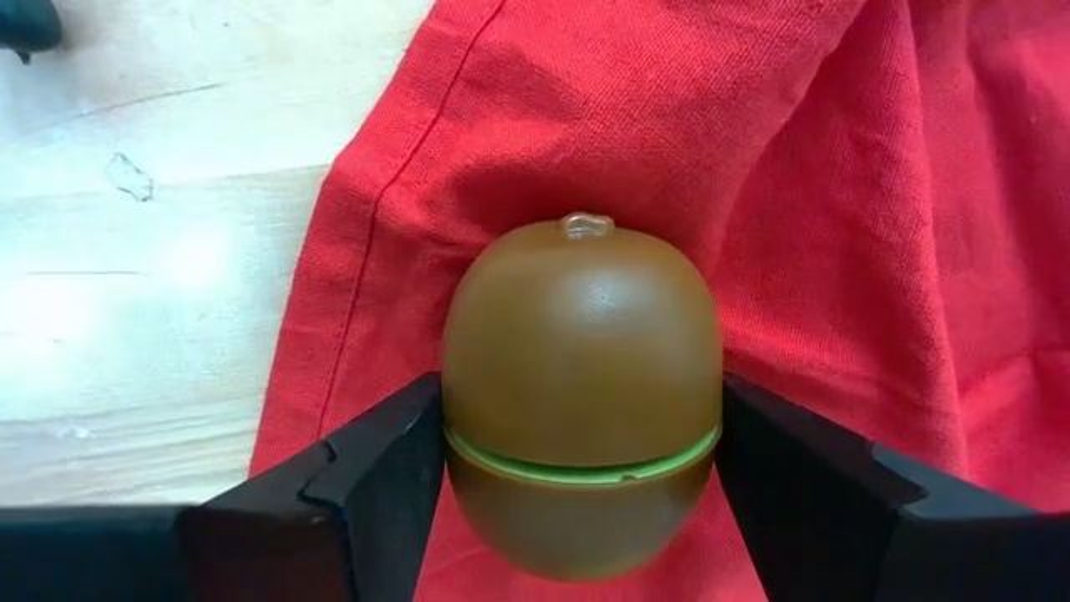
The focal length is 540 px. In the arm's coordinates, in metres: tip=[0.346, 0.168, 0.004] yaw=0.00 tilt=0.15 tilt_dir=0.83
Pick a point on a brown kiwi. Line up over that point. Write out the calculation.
Brown kiwi: pixel (580, 410)
Where the gripper would land: (588, 400)
Error right in the picture ≈ -0.007 m
Error up in the picture ≈ 0.010 m
Picture right, in the arm's axes = (cos(yaw), sin(yaw)) = (cos(0.00), sin(0.00)) = (1.000, 0.000)
Picture up, in the arm's axes = (-sin(yaw), cos(yaw)) = (0.000, 1.000)
Move = error right × picture right + error up × picture up = -0.007 × (1.000, 0.000) + 0.010 × (0.000, 1.000) = (-0.007, 0.010) m
Target = tip + move = (0.346, 0.168) + (-0.007, 0.010) = (0.339, 0.178) m
Distance to move = √((-0.007)² + 0.010²) = 0.012 m
Lined up before the move (within 0.02 m)? 0.012 < 0.02, so yes
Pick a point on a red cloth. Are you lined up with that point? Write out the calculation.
Red cloth: pixel (803, 201)
Where the gripper would land: (588, 400)
Error right in the picture ≈ 0.044 m
Error up in the picture ≈ 0.039 m
Picture right, in the arm's axes = (cos(yaw), sin(yaw)) = (cos(0.00), sin(0.00)) = (1.000, 0.000)
Picture up, in the arm's axes = (-sin(yaw), cos(yaw)) = (0.000, 1.000)
Move = error right × picture right + error up × picture up = 0.044 × (1.000, 0.000) + 0.039 × (0.000, 1.000) = (0.044, 0.039) m
Target = tip + move = (0.346, 0.168) + (0.044, 0.039) = (0.390, 0.207) m
Distance to move = √(0.044² + 0.039²) = 0.059 m
Lined up (within 0.02 m)? 0.059 ≥ 0.02, so no
